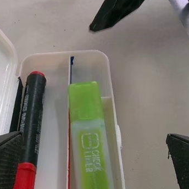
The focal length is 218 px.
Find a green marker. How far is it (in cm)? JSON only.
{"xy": [92, 158], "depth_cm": 15.2}
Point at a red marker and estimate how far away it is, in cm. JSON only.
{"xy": [27, 141], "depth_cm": 16.4}
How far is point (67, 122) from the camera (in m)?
0.186
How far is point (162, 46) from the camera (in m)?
0.226
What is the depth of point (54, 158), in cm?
17.1
